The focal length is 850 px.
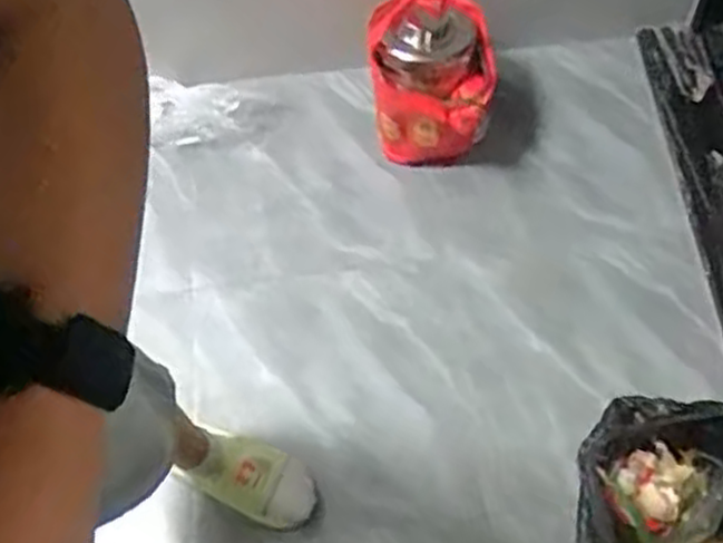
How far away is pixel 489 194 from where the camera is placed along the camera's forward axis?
1.29m

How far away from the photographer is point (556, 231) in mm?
1257

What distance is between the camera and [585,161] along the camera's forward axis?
50.46 inches

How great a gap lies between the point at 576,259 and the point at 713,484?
42.8 cm

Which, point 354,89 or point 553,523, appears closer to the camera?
point 553,523

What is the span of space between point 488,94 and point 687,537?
2.092 ft

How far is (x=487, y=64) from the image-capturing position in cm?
117.0

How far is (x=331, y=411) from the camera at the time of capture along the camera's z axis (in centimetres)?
116.6

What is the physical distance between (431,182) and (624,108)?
31.2 cm

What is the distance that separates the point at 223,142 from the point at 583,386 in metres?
0.65

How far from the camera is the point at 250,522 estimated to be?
3.617 ft

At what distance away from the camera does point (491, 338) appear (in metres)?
1.19

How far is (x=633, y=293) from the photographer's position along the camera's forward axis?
1207mm

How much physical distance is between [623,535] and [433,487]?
28.0cm

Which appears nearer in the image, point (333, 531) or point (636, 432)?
point (636, 432)

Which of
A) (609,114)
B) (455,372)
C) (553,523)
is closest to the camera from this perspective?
(553,523)

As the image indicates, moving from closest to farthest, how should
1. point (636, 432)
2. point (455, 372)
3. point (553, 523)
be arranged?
point (636, 432) < point (553, 523) < point (455, 372)

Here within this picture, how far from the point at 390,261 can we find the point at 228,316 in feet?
0.81

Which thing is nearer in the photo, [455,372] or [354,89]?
[455,372]

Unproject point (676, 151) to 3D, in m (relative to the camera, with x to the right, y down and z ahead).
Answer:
(0.474, -0.181, 1.262)

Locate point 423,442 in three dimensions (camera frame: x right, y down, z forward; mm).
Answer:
(84, 231, 1135)

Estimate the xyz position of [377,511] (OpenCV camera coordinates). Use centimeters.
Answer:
(2.0, 31.6, 110.0)

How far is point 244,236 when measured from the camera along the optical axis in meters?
1.27
